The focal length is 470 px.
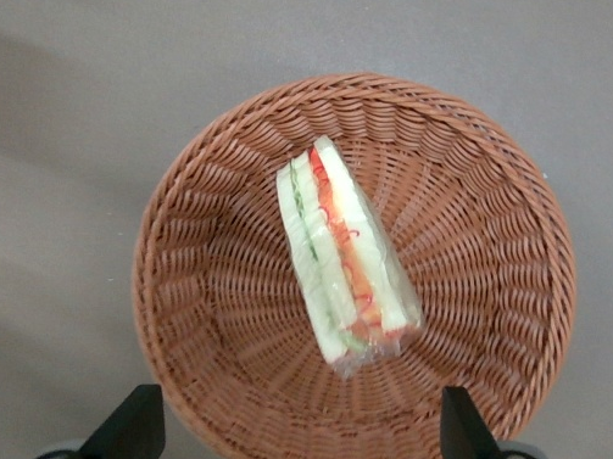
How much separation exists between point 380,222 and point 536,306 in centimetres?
11.8

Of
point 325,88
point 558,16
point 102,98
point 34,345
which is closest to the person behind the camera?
point 325,88

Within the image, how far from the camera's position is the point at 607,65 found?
317mm

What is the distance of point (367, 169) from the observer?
33.3cm

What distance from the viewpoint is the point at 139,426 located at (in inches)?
5.24

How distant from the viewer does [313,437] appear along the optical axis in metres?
0.35

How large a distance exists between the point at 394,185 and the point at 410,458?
0.20 m

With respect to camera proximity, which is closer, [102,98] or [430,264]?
[430,264]

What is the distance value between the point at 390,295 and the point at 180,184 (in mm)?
154

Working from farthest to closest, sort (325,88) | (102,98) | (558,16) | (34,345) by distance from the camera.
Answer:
(34,345) > (102,98) > (558,16) > (325,88)

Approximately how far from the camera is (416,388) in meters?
0.35

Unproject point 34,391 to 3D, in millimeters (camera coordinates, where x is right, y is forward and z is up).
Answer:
(-225, 404, -135)

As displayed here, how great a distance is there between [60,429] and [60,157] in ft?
0.74

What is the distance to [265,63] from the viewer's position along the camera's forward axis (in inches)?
13.55

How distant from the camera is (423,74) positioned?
33.3 centimetres

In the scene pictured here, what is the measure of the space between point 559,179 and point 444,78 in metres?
0.11

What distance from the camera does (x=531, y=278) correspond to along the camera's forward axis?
306mm

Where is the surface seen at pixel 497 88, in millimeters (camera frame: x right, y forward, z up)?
(136, 328, 100)

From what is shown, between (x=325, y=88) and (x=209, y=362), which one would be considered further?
(x=209, y=362)

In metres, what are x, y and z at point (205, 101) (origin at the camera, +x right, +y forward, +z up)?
(-0.073, 0.353, 0.093)

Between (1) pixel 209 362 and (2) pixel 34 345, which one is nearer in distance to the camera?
(1) pixel 209 362

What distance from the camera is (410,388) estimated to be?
0.35 metres

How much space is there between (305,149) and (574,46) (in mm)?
201
